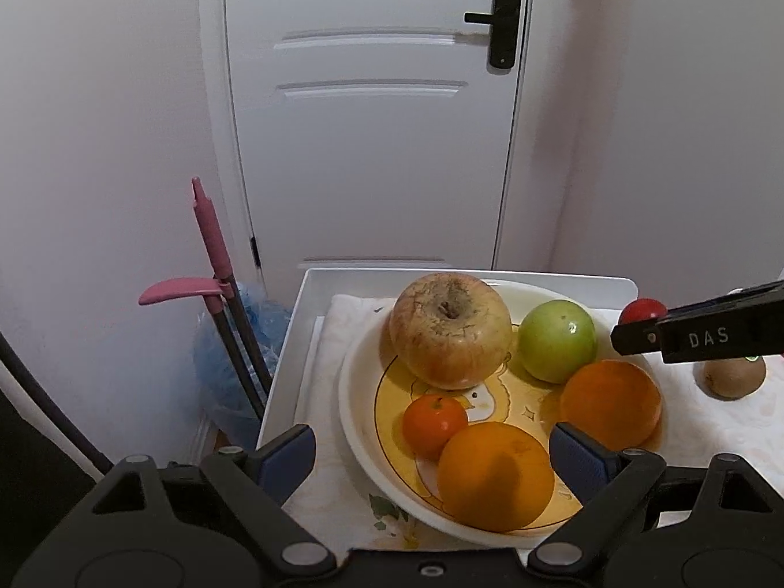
- Which side of the kiwi, right or left from the camera's view, is farther from the green apple located at (x=556, y=339) for a hand to reach in?
- right
- Starting from the middle of the photo, should the arm slide left or right to touch the green apple located at (x=556, y=339)?
- right
- To approach the kiwi, should a gripper at the image's centre head right or left in the picture?
- right
- If the image were displayed upside down on a monitor, which of the big yellowish apple located at (x=448, y=330) or the small tangerine located at (x=435, y=426) would a viewer see further down the screen?
- the big yellowish apple
